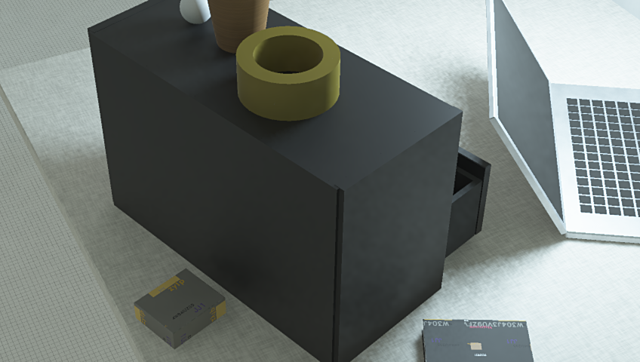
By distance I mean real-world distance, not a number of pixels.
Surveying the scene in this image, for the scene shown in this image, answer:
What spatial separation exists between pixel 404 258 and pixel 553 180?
32.0 centimetres

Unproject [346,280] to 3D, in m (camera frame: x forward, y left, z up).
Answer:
(1.145, -0.029, -0.107)

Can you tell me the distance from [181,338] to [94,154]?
1.284ft

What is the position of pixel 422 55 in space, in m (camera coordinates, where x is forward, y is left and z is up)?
(1.739, -0.166, 0.204)

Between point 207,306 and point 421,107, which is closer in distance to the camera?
point 421,107

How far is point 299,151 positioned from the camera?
1.102 metres

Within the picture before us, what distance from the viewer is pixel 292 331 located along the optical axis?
4.123 ft

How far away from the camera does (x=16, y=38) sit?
113.53 inches

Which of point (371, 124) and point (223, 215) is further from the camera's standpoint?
point (223, 215)

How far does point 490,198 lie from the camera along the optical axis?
4.819ft

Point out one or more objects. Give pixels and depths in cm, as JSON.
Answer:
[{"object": "laptop", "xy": [566, 137], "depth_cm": 155.7}]

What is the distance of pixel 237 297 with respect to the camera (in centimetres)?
131.7

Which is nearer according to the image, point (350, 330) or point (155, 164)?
point (350, 330)

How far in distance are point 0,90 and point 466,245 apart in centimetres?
77.4

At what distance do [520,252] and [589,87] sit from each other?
390mm

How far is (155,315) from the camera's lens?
4.125ft

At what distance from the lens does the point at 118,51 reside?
4.071ft

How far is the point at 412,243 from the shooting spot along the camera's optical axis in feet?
3.998
